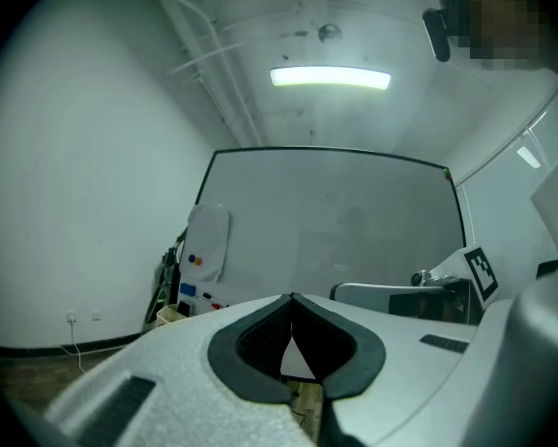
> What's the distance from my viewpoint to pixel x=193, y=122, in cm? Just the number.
168.4
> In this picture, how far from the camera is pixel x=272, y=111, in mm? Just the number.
2131
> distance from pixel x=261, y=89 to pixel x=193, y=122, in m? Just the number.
1.121
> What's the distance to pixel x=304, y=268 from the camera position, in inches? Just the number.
17.7
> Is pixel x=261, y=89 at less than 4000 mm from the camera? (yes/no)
Yes.
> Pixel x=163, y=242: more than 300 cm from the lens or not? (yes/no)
No.
